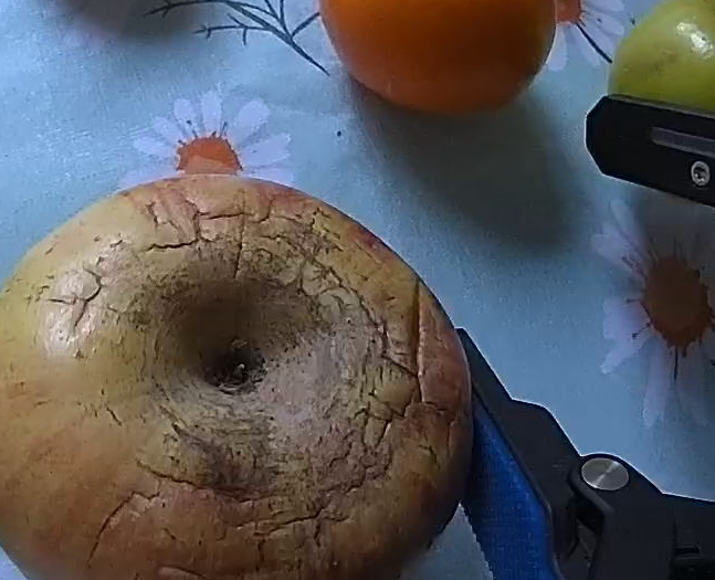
### How much is the distance from the spot at pixel (46, 252) to the cracked red-yellow apple seen at (214, 422) in cm? Tell me briefly.
It comes to 3.1 cm.

### What's the distance from my viewpoint to the cracked red-yellow apple seen at (214, 422) in cm? Tell me briefly.
I'd estimate 7.2 cm.

### So how far away from us is the spot at pixel (369, 451) in this picture in cm? Tell me briefly.
Its depth is about 7.6 cm.

### Checking: how far is the spot at pixel (262, 301) from the spot at pixel (318, 331) in cm? Tell me briefly.
Around 0.8 cm.

### Can you tell how far the spot at pixel (262, 301) is from the camera in cm? Tell me briefly.
Looks like 8.3 cm.

### Give me the depth of the spot at pixel (175, 485). Give it in cm. Tell me briefly.
Its depth is about 6.7 cm.

### depth of the spot at pixel (46, 252)
Give it in cm. Tell me briefly.
That's 8.0 cm.

### For the log: distance between the spot at pixel (159, 356) and the spot at pixel (165, 156) in cm? Tell me briefly.
Just about 8.8 cm.

